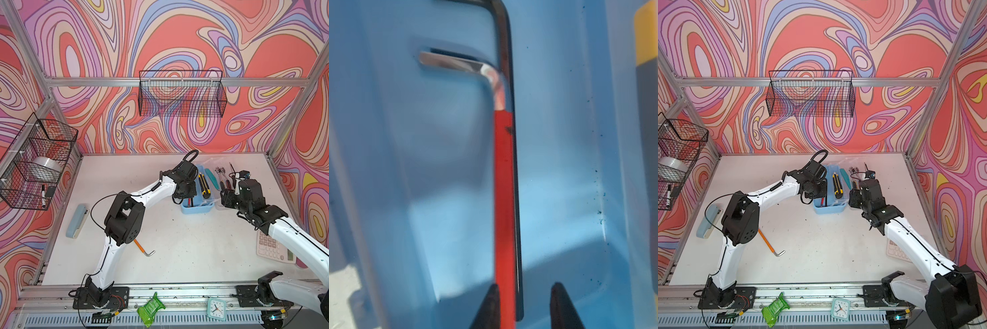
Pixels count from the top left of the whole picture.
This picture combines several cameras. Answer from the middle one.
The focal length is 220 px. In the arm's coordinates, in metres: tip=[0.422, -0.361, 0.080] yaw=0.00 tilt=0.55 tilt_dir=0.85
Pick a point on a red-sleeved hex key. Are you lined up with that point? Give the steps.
Red-sleeved hex key: pixel (505, 200)
Going straight down, the gripper lands at: (487, 246)
Error right in the picture ≈ 0.003 m
Error up in the picture ≈ 0.035 m
Picture right, in the arm's axes = (cos(yaw), sin(yaw)) = (cos(0.00), sin(0.00)) = (1.000, 0.000)
Picture up, in the arm's axes = (-sin(yaw), cos(yaw)) = (0.000, 1.000)
Move = error right * picture right + error up * picture up = 0.003 * (1.000, 0.000) + 0.035 * (0.000, 1.000) = (0.003, 0.035) m
New position = tip + move = (0.422, -0.361) + (0.003, 0.035) = (0.425, -0.326) m
Length of the move = sqrt(0.003^2 + 0.035^2) = 0.035 m
Lined up (within 0.02 m)? 0.035 >= 0.02, so no
